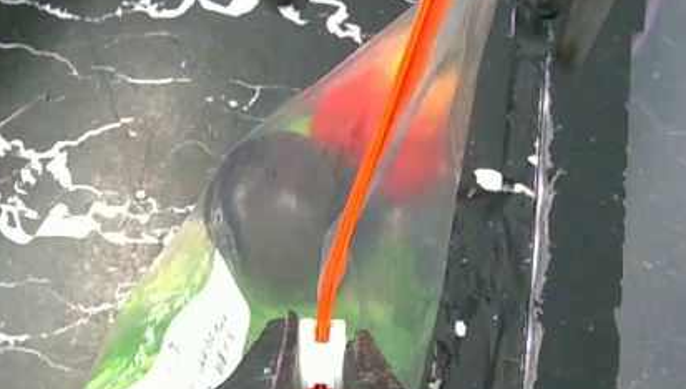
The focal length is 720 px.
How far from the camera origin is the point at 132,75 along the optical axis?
40.6 cm

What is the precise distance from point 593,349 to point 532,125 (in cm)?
13.7

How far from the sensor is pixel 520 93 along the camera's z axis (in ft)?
1.453

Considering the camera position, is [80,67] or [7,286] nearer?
[7,286]

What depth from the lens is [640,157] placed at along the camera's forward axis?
0.444 metres

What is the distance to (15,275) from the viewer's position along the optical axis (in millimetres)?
366

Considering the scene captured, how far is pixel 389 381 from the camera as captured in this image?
0.109 metres

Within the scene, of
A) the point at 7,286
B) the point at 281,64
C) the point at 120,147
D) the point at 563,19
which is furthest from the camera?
the point at 281,64

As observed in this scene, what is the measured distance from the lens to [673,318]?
0.420 m

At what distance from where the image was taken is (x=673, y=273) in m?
0.427

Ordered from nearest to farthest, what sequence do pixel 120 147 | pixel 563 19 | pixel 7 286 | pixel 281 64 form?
1. pixel 563 19
2. pixel 7 286
3. pixel 120 147
4. pixel 281 64

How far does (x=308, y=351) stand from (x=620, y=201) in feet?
1.142

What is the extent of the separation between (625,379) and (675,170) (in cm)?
13.4

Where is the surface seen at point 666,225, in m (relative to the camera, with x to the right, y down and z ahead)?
(0.196, 0.019, 0.435)

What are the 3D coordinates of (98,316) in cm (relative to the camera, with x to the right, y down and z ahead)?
(-12.7, 6.4, 36.7)

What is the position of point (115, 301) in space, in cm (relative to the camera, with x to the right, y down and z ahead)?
(-11.9, 5.6, 37.0)

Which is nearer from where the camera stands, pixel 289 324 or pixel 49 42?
pixel 289 324

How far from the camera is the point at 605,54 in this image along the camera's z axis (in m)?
0.459

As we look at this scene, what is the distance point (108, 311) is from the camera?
1.208 ft

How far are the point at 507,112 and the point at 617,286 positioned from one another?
0.121m

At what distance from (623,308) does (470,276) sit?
93mm

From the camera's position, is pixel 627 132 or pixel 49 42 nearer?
pixel 49 42

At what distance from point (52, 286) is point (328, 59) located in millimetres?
199
